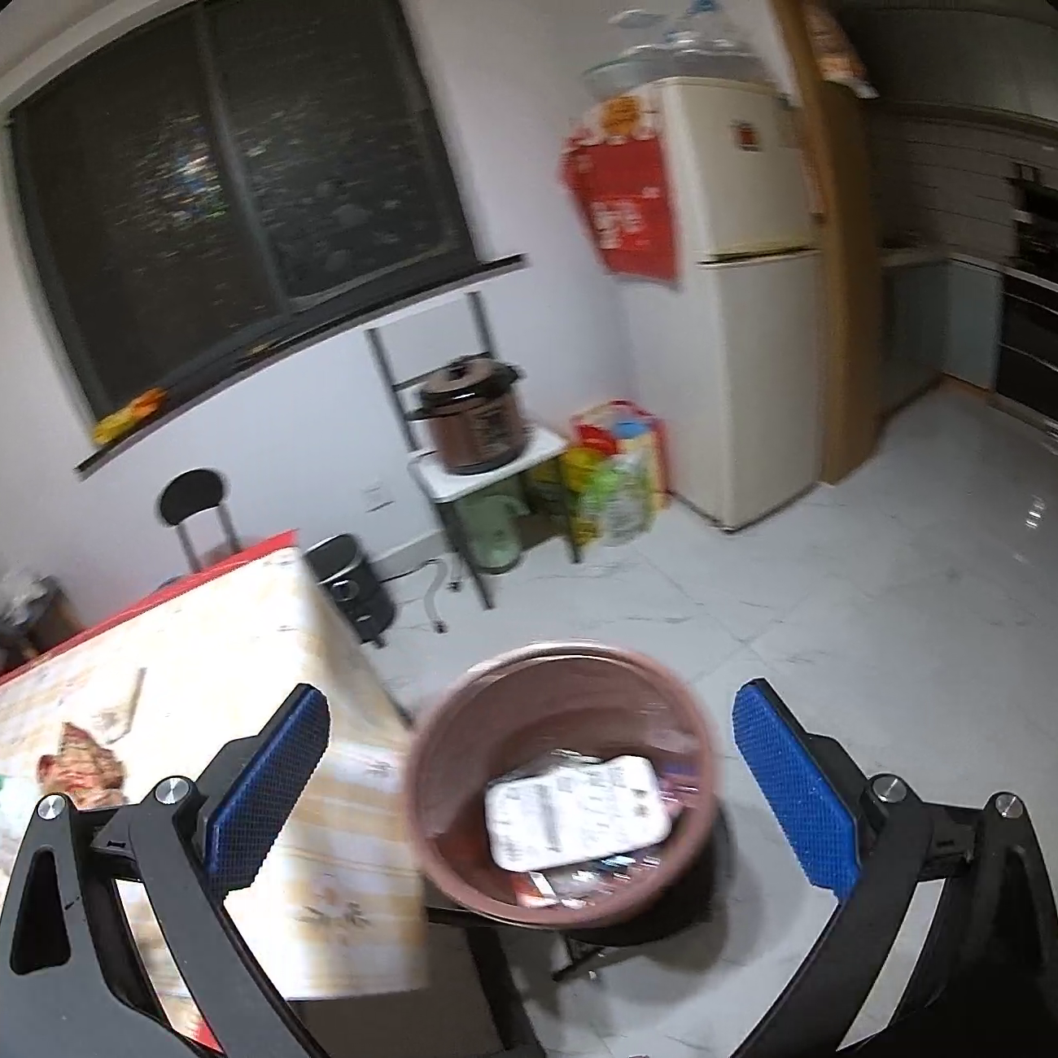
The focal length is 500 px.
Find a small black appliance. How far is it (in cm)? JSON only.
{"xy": [356, 583], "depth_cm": 147.7}
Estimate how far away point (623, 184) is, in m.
1.13
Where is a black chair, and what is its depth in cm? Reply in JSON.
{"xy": [197, 505], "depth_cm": 111.1}
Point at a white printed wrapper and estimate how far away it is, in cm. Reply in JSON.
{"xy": [579, 810], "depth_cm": 45.6}
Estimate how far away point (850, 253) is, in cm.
112.4
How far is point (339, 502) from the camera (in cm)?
160.7
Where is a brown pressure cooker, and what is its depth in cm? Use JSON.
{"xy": [474, 416], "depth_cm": 123.3}
